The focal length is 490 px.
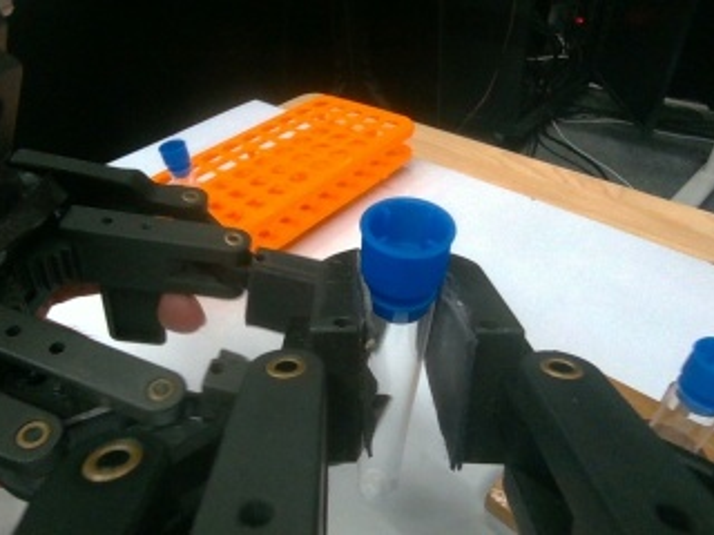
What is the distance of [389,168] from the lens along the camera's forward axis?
436 millimetres

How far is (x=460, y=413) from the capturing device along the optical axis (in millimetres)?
81

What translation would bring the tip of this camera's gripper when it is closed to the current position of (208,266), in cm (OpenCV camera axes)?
(-4.9, -0.7, 2.7)

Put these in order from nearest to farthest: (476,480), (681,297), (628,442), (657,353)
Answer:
(628,442) < (476,480) < (657,353) < (681,297)

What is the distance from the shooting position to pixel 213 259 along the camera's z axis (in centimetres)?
13.4

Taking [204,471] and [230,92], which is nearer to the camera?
[204,471]

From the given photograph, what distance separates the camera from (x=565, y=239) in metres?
0.370

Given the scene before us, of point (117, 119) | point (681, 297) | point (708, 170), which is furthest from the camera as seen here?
point (708, 170)

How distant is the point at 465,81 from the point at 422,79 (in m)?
0.137

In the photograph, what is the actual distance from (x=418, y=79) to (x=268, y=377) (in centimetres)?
163.0

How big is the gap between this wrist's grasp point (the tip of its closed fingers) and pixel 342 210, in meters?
0.315

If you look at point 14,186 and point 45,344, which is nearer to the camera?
point 45,344

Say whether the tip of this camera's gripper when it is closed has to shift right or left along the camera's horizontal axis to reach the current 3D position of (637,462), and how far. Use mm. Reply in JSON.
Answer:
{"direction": "right", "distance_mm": 23}

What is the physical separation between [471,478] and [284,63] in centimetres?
145.8

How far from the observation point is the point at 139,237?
4.96 inches

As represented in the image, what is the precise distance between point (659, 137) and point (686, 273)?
5.584 feet

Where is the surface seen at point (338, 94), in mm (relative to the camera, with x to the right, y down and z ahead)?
(-65, -591, 1652)

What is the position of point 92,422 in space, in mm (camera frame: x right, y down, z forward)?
(-54, 32, 97)

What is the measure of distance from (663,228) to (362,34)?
1.342 meters

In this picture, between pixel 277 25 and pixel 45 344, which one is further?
pixel 277 25

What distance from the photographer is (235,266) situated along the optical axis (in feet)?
0.459

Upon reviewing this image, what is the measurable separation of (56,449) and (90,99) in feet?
3.767

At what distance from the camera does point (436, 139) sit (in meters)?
0.555

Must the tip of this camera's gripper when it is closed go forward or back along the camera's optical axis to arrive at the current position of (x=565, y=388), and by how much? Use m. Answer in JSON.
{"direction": "back", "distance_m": 0.048}

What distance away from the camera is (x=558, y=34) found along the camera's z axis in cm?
175.4

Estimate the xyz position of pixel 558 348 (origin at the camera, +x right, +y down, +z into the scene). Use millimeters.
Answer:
(122, 49, 294)

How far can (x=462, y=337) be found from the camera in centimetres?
7.7
